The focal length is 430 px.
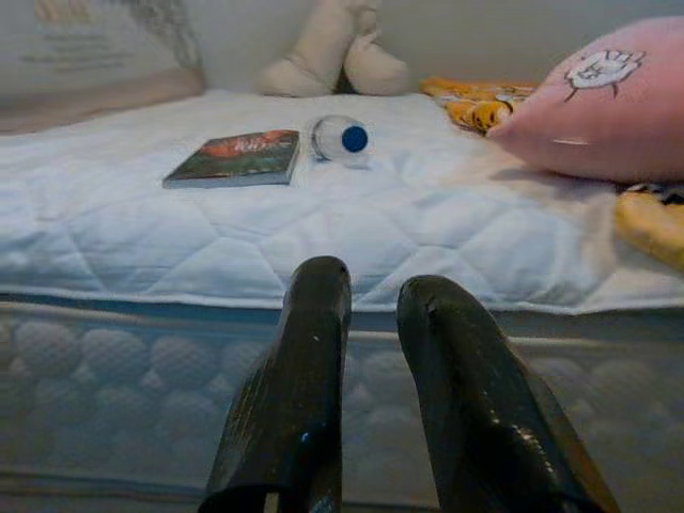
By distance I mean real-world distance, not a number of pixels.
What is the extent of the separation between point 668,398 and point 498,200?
0.23 meters

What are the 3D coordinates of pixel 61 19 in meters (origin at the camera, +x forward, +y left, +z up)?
(0.912, 0.582, 0.482)

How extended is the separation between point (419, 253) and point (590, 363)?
0.582ft

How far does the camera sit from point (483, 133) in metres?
0.74

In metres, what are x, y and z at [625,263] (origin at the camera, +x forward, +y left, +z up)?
(0.379, -0.249, -0.011)

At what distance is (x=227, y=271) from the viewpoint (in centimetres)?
38.8

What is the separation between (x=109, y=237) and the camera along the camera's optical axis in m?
0.41

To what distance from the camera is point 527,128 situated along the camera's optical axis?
0.45m

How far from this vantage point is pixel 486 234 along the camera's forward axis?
40.3 cm

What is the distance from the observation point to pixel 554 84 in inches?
18.45

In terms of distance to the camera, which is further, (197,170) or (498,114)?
(498,114)

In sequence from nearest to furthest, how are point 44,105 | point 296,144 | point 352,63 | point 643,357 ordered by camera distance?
point 643,357, point 296,144, point 44,105, point 352,63

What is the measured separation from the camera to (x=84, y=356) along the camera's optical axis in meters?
0.41

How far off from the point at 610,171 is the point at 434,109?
0.69m

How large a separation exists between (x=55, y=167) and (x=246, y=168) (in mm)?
243

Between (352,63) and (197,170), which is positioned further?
(352,63)

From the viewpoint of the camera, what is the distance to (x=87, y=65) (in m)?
0.96

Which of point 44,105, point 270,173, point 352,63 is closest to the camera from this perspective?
point 270,173

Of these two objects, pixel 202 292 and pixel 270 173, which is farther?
pixel 270 173

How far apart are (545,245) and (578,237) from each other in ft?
0.11

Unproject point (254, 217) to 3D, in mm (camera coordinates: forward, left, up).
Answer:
(423, 83, 33)

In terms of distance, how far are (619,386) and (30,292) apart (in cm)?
54.0

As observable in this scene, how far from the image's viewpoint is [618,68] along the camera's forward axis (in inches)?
17.51
